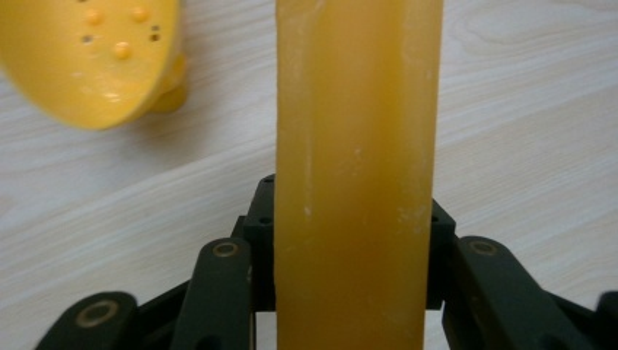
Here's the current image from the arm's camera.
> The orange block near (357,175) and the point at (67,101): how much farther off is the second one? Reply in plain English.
Just about 6.9cm.
